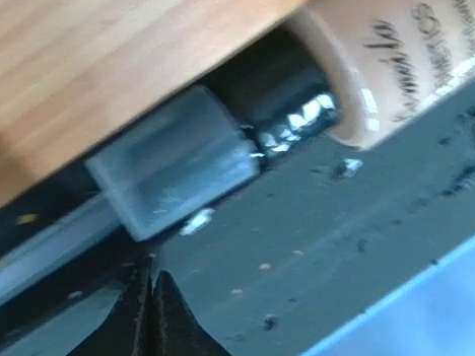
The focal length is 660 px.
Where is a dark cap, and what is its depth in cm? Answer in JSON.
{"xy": [273, 91], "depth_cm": 11.9}
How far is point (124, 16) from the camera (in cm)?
9.7
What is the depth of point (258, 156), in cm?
12.5
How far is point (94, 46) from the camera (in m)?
0.098
